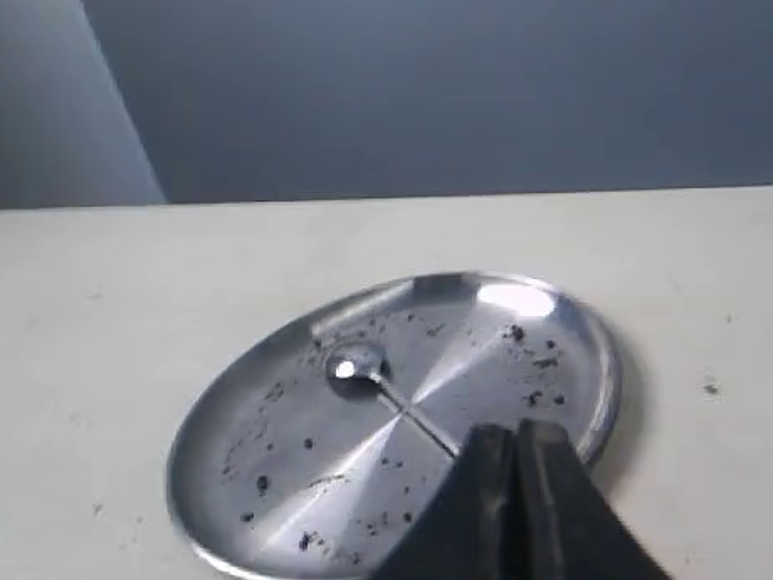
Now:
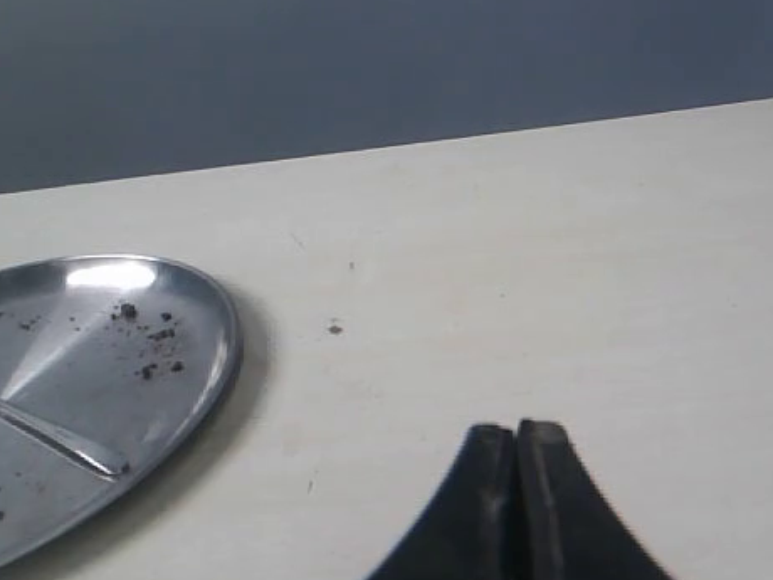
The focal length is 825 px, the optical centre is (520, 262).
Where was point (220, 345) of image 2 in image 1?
[602, 386]
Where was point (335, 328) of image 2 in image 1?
[710, 388]
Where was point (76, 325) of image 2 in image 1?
[473, 339]
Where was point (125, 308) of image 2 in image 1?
[514, 329]
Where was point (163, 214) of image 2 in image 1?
[546, 235]
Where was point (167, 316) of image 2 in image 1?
[550, 344]
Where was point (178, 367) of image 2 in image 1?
[560, 400]
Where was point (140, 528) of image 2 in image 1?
hidden
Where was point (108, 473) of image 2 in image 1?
hidden
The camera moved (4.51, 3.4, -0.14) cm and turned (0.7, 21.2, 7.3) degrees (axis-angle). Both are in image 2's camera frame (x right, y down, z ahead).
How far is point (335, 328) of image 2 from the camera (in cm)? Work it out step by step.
Same point in image 1: (710, 388)
Lens distortion: small
Corrected for the turn = (710, 388) rotated by (-0.7, -21.2, -7.3) degrees = (416, 391)
Shift in x = 416 - 335 = 81 px
Pixels from centre = 416 - 520 = -104 px
Depth = (focal length · move right - pixels from centre · move ahead) / shift = (825 · 4.51 - (-104) · (-0.14)) / 81 = (3720.75 - 14.56) / 81 = 3706.19 / 81 = 45.8 cm
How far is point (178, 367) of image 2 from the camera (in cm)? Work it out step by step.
Same point in image 1: (560, 400)
Lens distortion: small
Corrected for the turn = (560, 400) rotated by (-0.7, -21.2, -7.3) degrees = (265, 431)
Shift in x = 265 - 178 = 87 px
Pixels from centre = 265 - 520 = -255 px
Depth = (focal length · move right - pixels from centre · move ahead) / shift = (825 · 4.51 - (-255) · (-0.14)) / 87 = (3720.75 - 35.7) / 87 = 3685.05 / 87 = 42.4 cm
